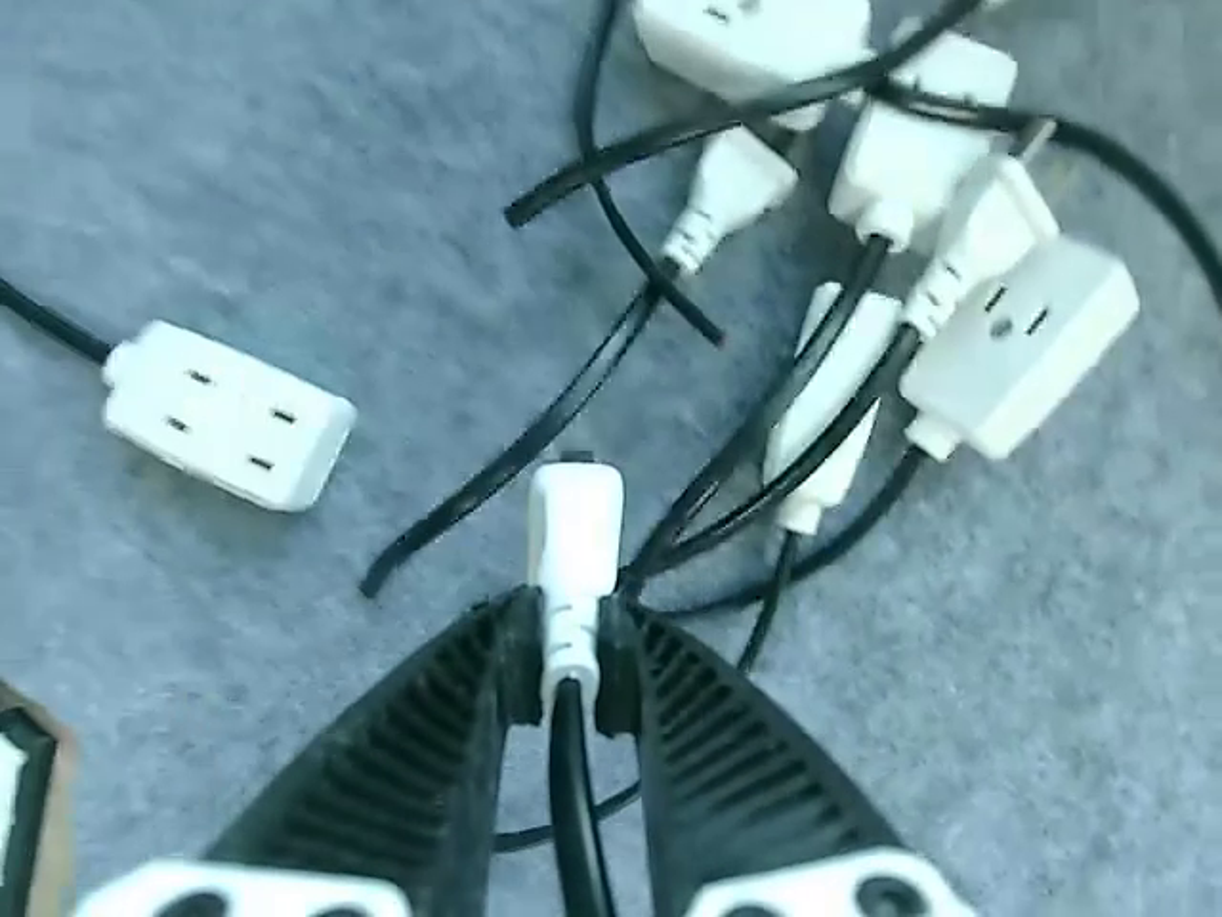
What's the lone socket block's width?
A. 31 mm
B. 16 mm
-> A
Which has the larger distance to the camera, the lone socket block or the white plug?
A. the white plug
B. the lone socket block
-> B
What length does the lone socket block have?
A. 34 mm
B. 58 mm
-> B
